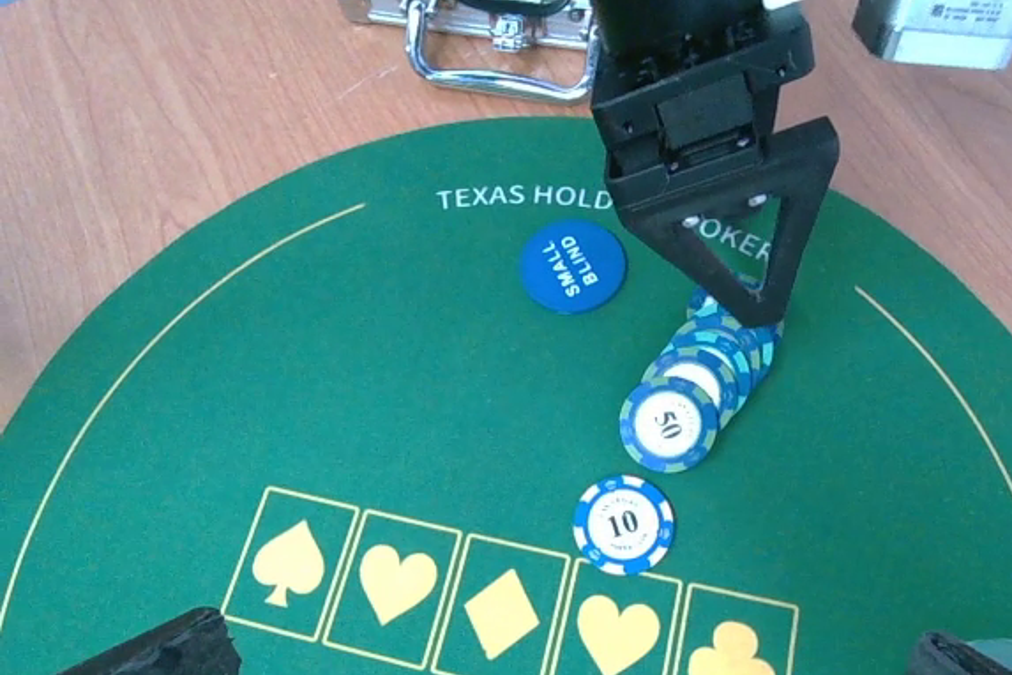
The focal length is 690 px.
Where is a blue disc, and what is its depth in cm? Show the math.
Pixel: (574, 262)
Edges: (521, 266), (626, 266)
Apparent size = 626 − 521 = 105 px
True size ≈ 4.8 cm
Distance from the camera = focal length × true size ÷ apparent size = 690 × 4.8 ÷ 105 = 31.5 cm
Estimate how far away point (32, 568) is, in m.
0.288
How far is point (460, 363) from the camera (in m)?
0.309
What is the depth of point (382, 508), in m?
0.288
